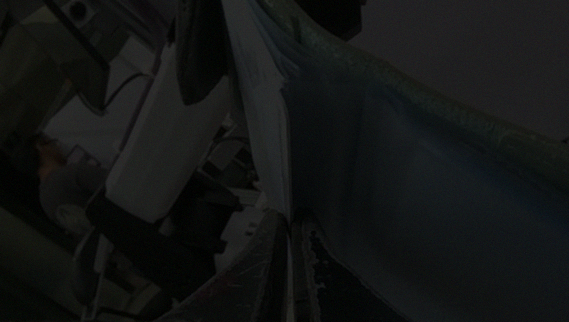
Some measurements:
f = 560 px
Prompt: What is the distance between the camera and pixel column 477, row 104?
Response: Approximately 69.9 cm.

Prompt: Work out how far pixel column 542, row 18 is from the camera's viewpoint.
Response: Approximately 60.1 cm.

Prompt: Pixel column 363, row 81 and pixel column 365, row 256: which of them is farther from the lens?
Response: Pixel column 365, row 256.

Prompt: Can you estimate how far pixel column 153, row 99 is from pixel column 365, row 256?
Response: Approximately 28.4 cm.

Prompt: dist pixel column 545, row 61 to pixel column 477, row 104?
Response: Approximately 9.9 cm.

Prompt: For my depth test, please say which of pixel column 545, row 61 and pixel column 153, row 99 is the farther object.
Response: Pixel column 545, row 61.

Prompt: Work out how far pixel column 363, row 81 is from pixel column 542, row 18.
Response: Approximately 56.1 cm.

